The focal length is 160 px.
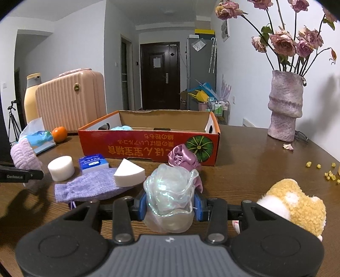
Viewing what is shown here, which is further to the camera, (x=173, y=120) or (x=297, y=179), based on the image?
(x=173, y=120)

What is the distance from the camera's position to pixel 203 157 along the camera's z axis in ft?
1.012

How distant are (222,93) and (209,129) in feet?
6.872

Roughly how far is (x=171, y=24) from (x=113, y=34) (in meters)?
2.015

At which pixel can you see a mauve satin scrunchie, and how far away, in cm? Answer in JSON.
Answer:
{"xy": [183, 157], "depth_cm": 24.0}

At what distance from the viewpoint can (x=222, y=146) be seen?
0.409 meters

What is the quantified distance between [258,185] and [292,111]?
0.329 m

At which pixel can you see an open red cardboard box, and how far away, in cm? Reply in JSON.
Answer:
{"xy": [148, 146], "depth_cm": 31.9}

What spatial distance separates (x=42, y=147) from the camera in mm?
388

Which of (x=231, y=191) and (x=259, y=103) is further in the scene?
(x=259, y=103)

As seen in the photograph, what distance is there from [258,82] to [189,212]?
4.153ft

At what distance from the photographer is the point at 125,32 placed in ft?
9.341

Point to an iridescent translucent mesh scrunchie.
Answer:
(170, 189)

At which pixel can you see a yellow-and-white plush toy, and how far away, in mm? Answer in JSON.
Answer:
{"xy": [295, 204], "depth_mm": 133}

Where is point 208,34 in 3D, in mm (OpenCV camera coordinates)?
(717, -2259, 2330)

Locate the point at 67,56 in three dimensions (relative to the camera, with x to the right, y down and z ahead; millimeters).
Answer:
(-1993, -1873, 2148)

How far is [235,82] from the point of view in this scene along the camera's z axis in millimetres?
1589

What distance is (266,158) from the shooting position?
13.40 inches

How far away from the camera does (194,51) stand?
2.460 meters

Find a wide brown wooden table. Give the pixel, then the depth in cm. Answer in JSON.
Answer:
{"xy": [244, 149], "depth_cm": 39.2}

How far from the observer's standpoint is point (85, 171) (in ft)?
0.815

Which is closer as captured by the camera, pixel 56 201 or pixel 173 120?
pixel 56 201
